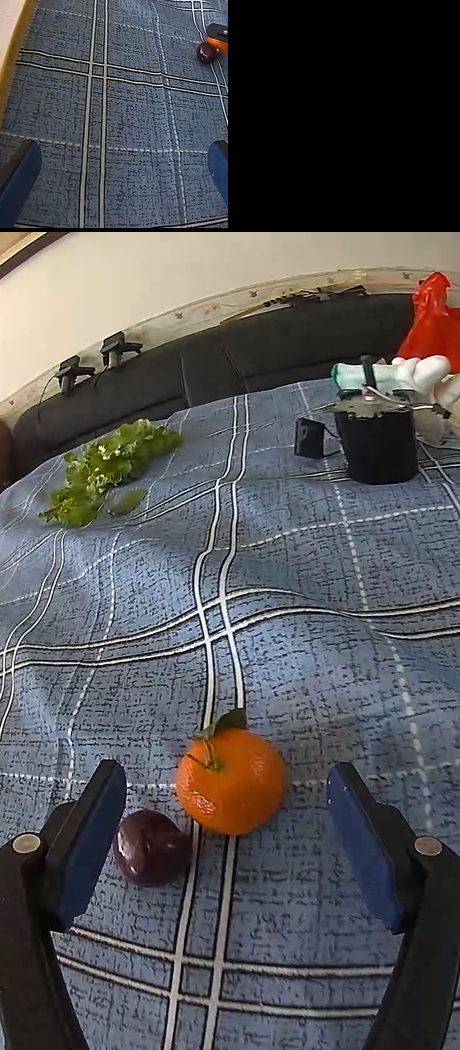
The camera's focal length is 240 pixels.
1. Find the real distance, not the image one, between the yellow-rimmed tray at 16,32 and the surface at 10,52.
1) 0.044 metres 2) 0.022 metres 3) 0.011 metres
2) 0.022 metres
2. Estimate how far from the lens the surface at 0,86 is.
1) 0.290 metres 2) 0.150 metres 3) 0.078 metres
2) 0.150 metres
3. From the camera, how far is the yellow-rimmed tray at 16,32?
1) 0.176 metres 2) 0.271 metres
1) 0.176 metres
